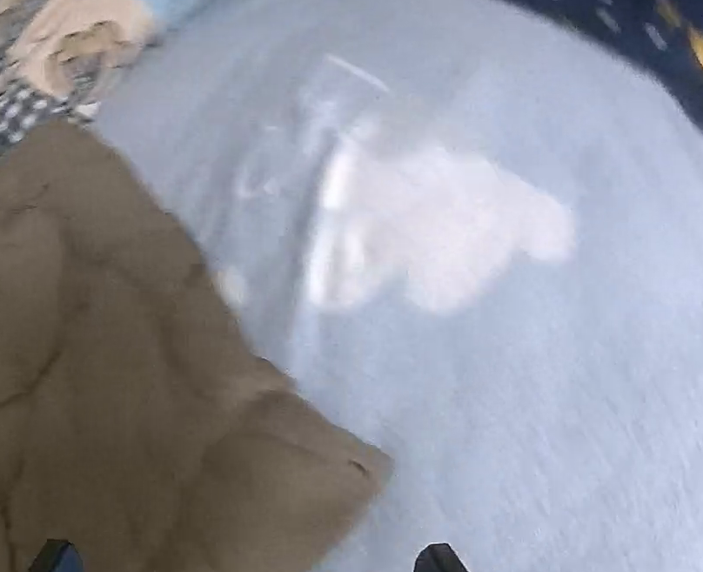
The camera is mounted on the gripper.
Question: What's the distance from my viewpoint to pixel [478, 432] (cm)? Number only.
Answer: 18.4

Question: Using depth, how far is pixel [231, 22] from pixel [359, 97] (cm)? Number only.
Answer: 24.9

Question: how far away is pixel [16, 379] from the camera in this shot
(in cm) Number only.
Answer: 18.5

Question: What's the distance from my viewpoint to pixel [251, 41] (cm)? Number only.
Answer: 44.4

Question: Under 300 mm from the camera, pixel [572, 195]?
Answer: yes

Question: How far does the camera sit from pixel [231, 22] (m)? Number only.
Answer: 0.486

